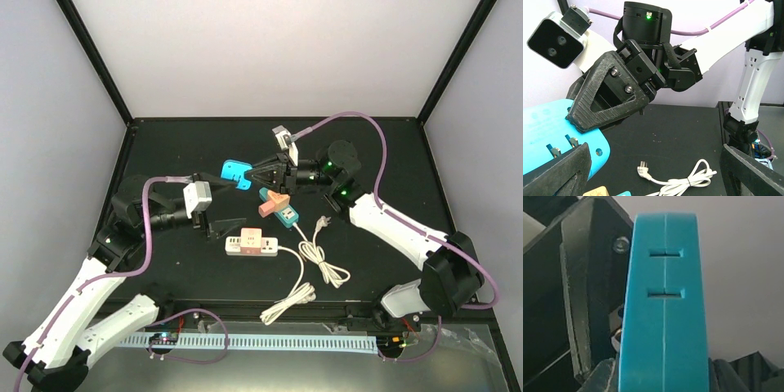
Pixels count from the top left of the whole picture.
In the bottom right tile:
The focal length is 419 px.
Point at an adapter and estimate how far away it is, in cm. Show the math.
Position in the image: (661, 331)
Opposite edges: (621, 351), (706, 351)
Size in pixels = 706 - 621 = 85 px
Actual size ≈ 1.6 cm
Depth = focal length * actual size / size in pixels = 419 * 1.6 / 85 = 7.9 cm
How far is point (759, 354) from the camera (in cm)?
74.5
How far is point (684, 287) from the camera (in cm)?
8.9
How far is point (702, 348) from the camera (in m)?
0.078
